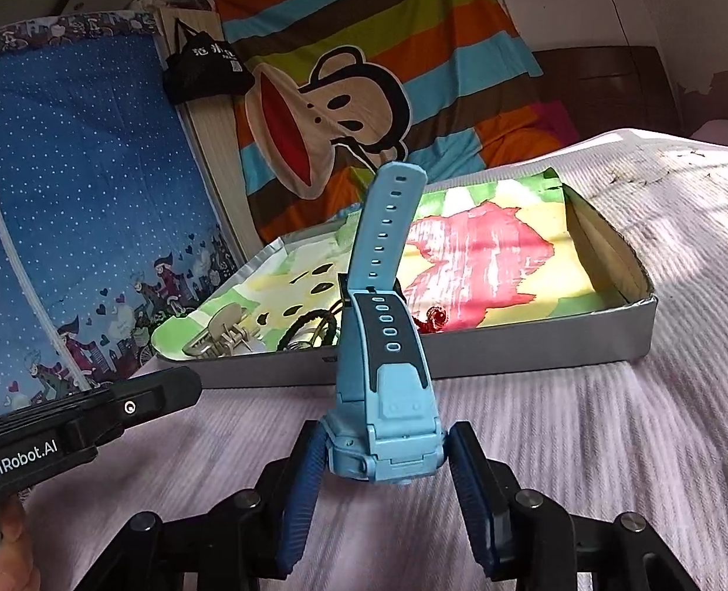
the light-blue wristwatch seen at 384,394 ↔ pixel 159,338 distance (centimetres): 24.1
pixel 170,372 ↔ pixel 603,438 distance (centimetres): 18.6
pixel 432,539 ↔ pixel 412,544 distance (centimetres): 0.7
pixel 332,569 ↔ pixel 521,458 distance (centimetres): 8.6
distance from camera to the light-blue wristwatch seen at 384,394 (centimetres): 11.2
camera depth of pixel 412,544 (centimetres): 10.7
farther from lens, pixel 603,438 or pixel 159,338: pixel 159,338
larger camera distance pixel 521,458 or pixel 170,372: pixel 170,372
